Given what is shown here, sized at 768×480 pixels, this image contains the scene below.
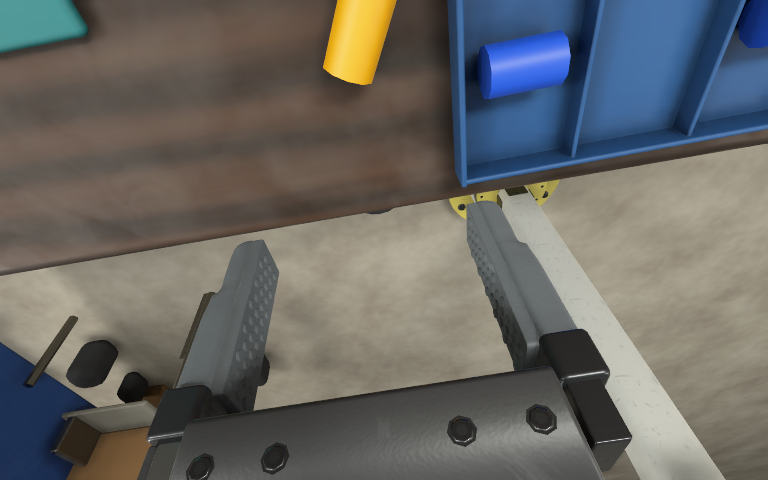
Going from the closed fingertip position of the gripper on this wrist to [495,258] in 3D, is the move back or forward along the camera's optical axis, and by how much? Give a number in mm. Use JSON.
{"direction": "back", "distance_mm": 28}

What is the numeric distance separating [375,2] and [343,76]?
3.6 centimetres

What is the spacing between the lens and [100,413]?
1.344 m

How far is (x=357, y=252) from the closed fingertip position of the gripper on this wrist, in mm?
1236

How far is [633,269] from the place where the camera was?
154.7cm

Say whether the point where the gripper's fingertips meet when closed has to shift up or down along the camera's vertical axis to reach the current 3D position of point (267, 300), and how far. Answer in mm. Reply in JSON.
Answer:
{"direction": "down", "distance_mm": 20}

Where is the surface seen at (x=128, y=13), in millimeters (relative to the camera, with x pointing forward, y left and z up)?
(187, 129, 114)

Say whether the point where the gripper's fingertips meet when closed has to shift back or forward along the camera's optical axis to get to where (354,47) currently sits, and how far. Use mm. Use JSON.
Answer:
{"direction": "forward", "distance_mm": 50}

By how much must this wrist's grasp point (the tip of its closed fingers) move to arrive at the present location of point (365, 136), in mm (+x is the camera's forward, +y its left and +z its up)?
(110, 6, 67)

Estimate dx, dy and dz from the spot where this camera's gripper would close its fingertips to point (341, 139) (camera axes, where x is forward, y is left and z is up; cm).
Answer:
(11.0, 2.2, 6.5)

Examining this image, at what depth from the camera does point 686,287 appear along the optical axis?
1657 millimetres

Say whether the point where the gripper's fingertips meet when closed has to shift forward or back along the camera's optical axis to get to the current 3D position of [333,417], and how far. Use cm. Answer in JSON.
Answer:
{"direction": "back", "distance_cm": 6.5}

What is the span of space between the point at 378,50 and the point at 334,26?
0.078 ft

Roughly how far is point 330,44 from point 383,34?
27 millimetres

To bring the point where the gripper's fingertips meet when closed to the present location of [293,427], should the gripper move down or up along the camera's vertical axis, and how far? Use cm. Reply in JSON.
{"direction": "down", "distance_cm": 3.3}

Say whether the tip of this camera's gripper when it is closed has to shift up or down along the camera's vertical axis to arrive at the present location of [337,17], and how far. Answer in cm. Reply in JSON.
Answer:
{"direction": "up", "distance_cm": 10.6}

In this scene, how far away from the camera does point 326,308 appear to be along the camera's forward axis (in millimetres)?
1555

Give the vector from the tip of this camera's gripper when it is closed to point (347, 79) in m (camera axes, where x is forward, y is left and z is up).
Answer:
(0.059, 0.013, 0.082)

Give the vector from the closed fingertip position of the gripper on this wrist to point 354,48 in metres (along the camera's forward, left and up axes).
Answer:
(0.050, 0.009, 0.093)

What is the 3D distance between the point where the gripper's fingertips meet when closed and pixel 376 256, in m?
1.254
